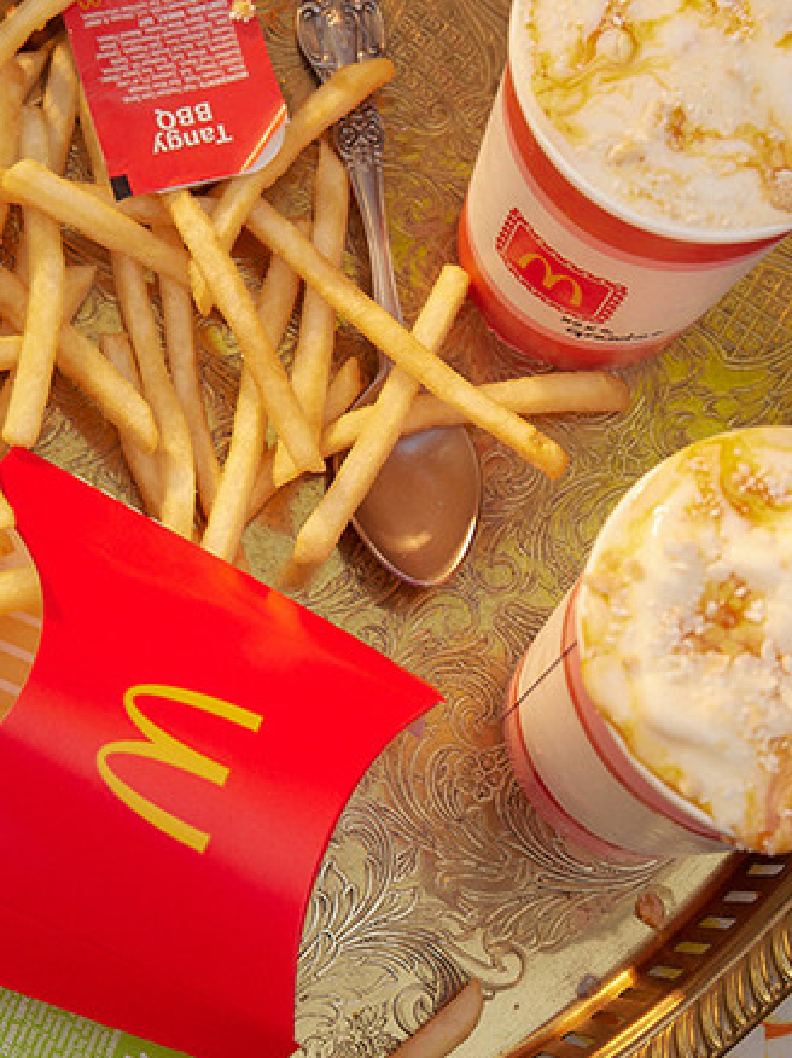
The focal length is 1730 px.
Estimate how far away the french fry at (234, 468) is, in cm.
45.8
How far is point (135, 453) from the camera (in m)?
0.475
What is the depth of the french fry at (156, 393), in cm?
47.2
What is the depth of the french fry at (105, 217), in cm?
45.8
